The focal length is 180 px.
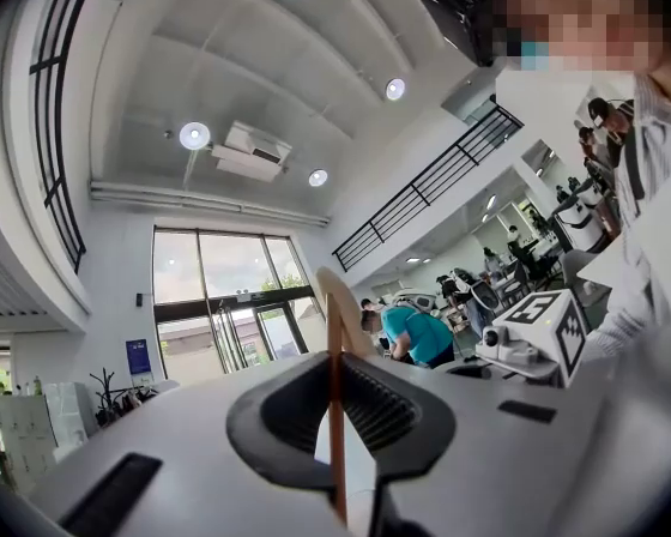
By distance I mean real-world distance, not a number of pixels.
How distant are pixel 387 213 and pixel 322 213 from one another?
2456 millimetres

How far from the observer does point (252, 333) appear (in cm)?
325.7

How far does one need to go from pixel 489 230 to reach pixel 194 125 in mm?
9568

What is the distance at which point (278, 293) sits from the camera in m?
4.120

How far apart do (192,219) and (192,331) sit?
2.358 meters

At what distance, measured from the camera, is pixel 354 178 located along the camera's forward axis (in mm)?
5448

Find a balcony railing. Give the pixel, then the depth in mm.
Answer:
[429,180], 4045 mm

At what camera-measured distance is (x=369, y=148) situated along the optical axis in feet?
16.081

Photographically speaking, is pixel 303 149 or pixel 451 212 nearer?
pixel 451 212

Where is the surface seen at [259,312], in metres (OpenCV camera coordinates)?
(-1.601, 0.935, 3.604)

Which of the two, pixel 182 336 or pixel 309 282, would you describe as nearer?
pixel 182 336

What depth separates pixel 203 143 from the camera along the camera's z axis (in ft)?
7.683

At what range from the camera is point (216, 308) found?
298.2cm

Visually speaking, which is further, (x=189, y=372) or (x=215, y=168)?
(x=215, y=168)

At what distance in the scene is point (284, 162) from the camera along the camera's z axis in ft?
15.364

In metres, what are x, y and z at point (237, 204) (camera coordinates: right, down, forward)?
(-2.309, -1.512, 3.817)

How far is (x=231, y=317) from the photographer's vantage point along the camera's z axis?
2.672 metres

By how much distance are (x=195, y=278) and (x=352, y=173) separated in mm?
5218
